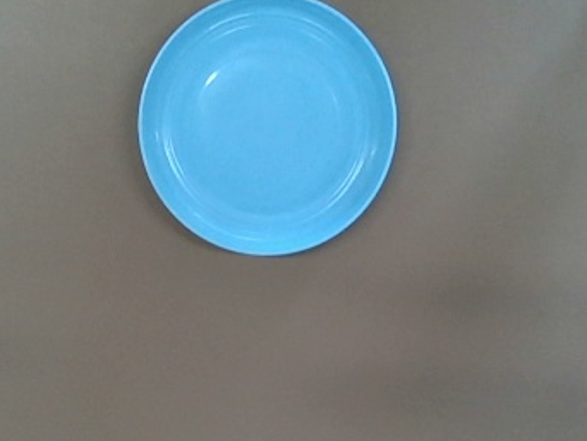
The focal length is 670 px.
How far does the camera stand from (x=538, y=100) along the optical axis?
0.554m

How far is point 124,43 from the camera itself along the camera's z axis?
1.726ft

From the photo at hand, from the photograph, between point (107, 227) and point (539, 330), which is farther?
point (539, 330)

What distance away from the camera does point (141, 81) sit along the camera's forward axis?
20.93 inches

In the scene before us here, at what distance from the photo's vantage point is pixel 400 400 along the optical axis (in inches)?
23.13

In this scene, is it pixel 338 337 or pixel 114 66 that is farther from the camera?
pixel 338 337

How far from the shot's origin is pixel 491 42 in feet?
1.788

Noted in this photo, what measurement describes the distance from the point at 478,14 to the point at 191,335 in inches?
13.66

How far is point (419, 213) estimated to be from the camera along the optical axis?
1.846 feet

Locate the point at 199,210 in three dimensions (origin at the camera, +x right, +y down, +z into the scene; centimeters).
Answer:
(-7.7, -0.8, 54.2)

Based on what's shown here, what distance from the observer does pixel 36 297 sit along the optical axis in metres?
0.551

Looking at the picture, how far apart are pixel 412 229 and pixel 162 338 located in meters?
0.233

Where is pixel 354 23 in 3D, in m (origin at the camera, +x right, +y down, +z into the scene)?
(0.046, -0.152, 0.536)

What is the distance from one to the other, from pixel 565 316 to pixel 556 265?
4.8cm

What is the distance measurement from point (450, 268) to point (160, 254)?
24.6 cm

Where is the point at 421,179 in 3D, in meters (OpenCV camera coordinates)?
(0.104, -0.033, 0.558)

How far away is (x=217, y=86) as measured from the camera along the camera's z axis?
0.532 metres

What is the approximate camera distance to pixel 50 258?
1.796 feet

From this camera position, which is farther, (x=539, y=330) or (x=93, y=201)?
(x=539, y=330)

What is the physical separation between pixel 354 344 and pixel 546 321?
16.8cm

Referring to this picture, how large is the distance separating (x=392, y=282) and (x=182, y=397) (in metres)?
0.209
